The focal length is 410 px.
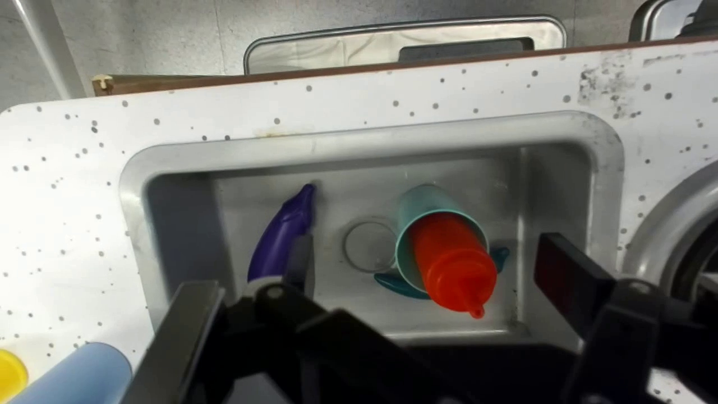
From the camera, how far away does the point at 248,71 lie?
0.326 meters

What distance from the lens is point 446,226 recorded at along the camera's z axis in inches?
8.65

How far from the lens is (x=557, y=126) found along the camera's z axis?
18.8cm

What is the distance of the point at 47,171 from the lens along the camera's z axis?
0.734ft

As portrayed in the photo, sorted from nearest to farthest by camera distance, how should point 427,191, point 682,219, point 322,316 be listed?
point 322,316, point 682,219, point 427,191

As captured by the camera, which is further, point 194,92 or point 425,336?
point 425,336

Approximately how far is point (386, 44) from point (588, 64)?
6.39 inches

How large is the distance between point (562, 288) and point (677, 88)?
11.4cm

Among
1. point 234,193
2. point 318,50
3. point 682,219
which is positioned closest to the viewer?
point 682,219

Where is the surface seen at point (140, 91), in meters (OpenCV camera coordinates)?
(-0.109, -0.056, 0.208)

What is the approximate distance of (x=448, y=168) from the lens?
0.276m

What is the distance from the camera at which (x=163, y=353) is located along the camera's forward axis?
0.292ft

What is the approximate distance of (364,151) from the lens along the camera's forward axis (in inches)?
7.94

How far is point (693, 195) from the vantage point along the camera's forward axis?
0.619 ft

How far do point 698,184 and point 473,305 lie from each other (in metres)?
0.117

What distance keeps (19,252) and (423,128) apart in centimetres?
24.1

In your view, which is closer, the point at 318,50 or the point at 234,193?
the point at 234,193

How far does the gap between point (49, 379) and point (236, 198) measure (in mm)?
145

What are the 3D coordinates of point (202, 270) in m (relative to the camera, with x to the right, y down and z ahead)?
(-0.104, 0.046, 0.275)

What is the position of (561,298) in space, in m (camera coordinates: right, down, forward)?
(0.071, 0.033, 0.143)

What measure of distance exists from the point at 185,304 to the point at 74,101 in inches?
6.55

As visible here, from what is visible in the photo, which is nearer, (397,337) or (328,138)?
(328,138)

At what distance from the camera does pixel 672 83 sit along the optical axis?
0.597 ft
